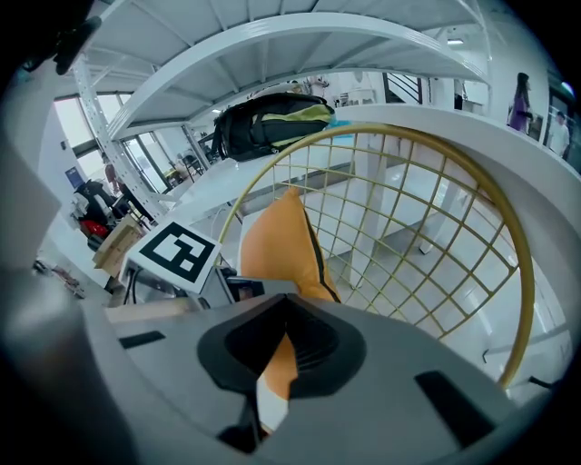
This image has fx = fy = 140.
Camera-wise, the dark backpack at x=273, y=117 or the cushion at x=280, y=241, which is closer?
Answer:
Should be the cushion.
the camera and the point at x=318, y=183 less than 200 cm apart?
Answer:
Yes.
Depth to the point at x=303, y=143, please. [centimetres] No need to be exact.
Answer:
The camera is 21 cm from the point at x=303, y=143.
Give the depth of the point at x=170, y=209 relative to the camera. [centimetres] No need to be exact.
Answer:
I'd say 40 cm.
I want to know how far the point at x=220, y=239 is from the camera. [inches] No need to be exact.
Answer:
It's 14 in away.
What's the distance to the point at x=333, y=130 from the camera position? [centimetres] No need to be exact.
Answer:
Approximately 17 cm.
